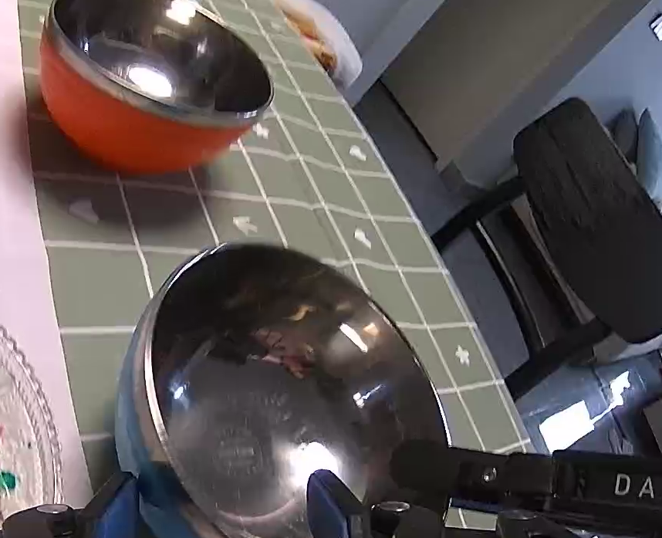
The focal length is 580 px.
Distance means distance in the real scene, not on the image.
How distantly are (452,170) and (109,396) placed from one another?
2.583 meters

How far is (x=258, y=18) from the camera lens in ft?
1.827

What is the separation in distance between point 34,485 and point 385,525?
11.7cm

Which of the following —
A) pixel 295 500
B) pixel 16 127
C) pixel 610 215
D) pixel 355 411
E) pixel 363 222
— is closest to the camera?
pixel 295 500

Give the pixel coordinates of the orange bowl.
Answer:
[150,78]

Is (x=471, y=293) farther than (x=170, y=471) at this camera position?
Yes

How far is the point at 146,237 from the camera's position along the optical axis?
0.281 metres

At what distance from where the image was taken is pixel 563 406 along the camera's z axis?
2.180 m

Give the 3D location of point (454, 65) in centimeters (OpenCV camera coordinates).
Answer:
(60.7, -96.6, 258.6)

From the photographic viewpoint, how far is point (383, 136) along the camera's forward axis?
2534mm

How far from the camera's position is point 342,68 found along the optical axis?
1143 millimetres

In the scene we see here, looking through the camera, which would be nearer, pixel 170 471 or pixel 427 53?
pixel 170 471

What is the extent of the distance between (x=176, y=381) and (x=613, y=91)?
275.2cm

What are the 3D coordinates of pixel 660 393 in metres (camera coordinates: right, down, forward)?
(1.662, 0.540, 2.478)

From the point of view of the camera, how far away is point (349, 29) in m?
1.510

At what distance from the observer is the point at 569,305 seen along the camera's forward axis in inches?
99.29

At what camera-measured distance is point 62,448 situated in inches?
7.39

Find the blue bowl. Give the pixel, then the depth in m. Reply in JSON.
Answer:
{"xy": [288, 417], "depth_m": 0.210}

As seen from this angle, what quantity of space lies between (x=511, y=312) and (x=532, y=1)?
134.7 centimetres
